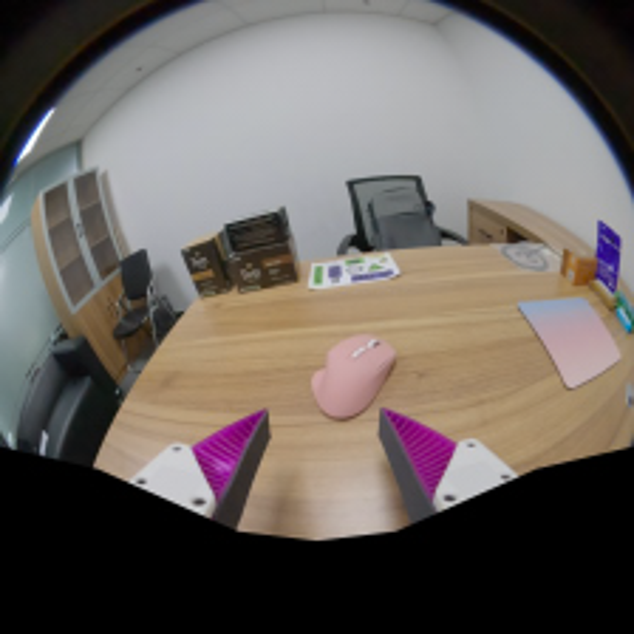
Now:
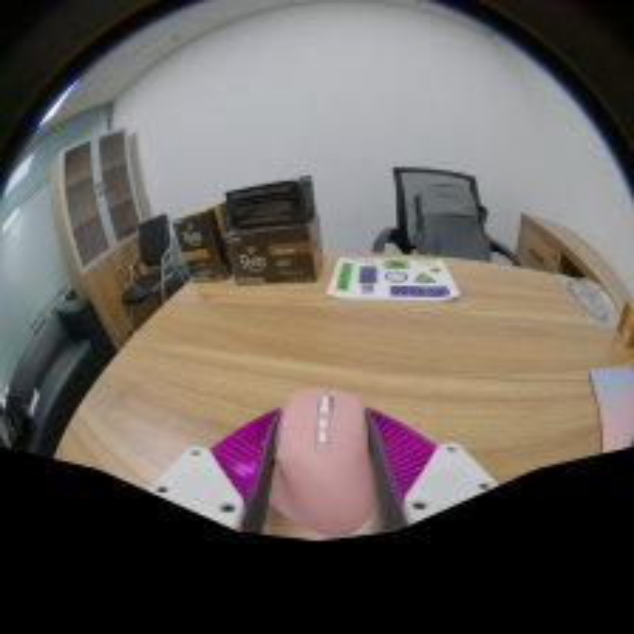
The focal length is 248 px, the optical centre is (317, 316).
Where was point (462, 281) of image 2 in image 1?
[403, 263]
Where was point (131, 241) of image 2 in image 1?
[114, 279]
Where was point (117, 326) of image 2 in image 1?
[112, 362]
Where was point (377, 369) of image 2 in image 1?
[348, 322]
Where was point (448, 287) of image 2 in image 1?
[392, 269]
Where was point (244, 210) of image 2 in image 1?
[240, 237]
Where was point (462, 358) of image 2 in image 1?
[403, 308]
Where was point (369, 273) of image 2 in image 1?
[335, 270]
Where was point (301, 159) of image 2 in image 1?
[264, 183]
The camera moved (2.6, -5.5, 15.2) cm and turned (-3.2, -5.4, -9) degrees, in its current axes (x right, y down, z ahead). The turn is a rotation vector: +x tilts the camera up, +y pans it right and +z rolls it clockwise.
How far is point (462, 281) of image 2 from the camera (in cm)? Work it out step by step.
Same point in image 1: (403, 263)
Lens distortion: too large to triangulate
Estimated depth ≈ 35.8 cm
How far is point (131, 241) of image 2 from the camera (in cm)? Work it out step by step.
Same point in image 1: (114, 279)
Lens distortion: too large to triangulate
Estimated depth ≈ 162.1 cm
